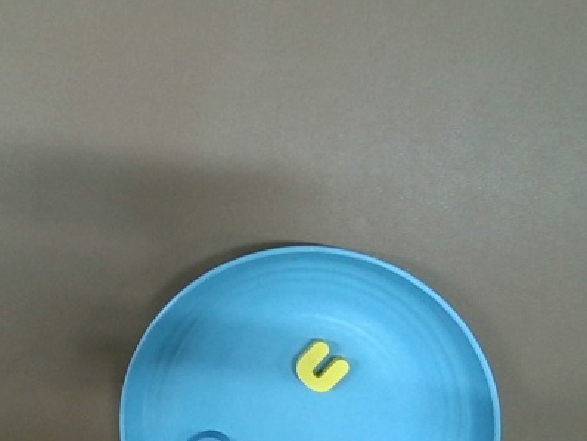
Operator: From this vantage point, how far off is pixel (365, 162)?
(a) 561 mm (b) 305 mm (c) 166 mm
Robot: b
Operator: distance from camera to pixel (183, 78)?
(a) 194 mm (b) 302 mm (c) 470 mm
Robot: b
Operator: Can you measure pixel (578, 425) to pixel (260, 422)?
(a) 253 mm (b) 173 mm
Robot: b
Operator: what depth is pixel (260, 422) at
(a) 309 mm (b) 1309 mm (c) 2694 mm (d) 637 mm
Robot: a
